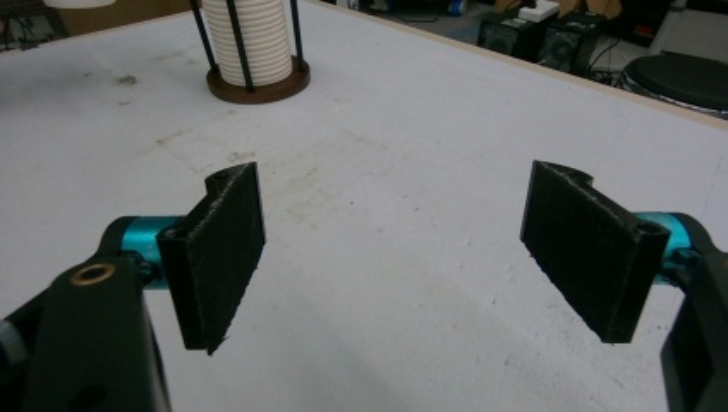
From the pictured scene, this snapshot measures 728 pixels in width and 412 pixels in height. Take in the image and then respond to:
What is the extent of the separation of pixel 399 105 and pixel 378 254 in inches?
7.43

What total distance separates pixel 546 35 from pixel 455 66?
4.490 ft

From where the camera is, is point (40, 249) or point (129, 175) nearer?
point (40, 249)

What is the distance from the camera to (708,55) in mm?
1375

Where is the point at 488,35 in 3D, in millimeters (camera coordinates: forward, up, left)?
(1506, 691, -506)

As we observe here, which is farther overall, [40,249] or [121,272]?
[40,249]

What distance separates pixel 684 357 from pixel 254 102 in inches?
14.11

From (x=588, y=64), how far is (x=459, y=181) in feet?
5.889

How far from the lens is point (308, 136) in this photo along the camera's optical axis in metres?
0.320

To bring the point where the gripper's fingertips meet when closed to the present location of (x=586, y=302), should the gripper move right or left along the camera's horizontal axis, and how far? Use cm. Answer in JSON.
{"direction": "right", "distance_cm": 4.3}

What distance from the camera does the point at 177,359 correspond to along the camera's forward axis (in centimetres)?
17.7

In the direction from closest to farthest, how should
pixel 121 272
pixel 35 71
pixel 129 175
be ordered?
pixel 121 272 → pixel 129 175 → pixel 35 71

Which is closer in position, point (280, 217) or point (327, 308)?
point (327, 308)

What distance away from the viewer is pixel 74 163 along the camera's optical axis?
0.291 metres

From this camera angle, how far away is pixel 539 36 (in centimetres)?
152.8

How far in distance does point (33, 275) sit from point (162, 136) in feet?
0.484

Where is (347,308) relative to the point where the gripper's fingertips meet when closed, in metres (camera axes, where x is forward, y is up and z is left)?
(0.086, -0.048, 0.017)

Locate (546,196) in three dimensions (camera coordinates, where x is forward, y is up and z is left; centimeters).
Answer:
(10.2, 0.2, -5.0)

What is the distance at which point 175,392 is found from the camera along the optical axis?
0.545ft

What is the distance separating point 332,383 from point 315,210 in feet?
0.380

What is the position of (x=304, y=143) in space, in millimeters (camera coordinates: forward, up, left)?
(313, 52, 49)

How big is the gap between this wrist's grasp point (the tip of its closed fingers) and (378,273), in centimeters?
10.7

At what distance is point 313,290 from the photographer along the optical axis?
206mm

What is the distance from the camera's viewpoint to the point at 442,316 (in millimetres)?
195

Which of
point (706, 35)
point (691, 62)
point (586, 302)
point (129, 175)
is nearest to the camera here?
point (586, 302)

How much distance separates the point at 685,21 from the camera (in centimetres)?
134.8

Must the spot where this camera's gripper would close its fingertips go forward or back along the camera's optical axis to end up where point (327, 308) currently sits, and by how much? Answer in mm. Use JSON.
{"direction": "forward", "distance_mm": 86}
